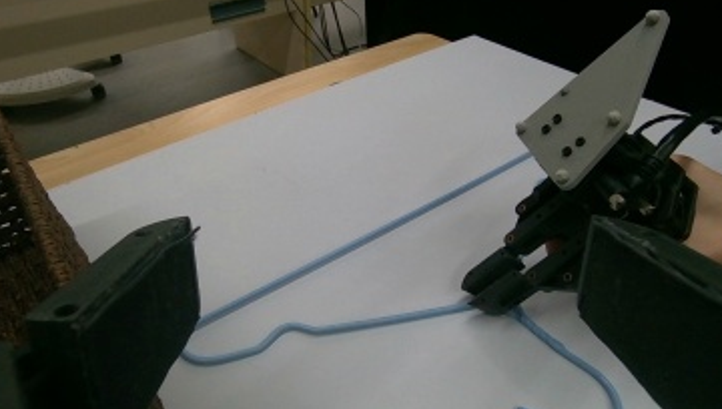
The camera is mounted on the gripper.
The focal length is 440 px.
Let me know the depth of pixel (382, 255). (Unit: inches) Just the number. 13.0
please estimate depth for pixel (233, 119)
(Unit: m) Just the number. 0.503
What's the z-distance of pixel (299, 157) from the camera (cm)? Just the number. 42.0
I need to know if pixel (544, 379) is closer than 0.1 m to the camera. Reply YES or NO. NO.
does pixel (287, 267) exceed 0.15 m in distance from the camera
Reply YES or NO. YES.
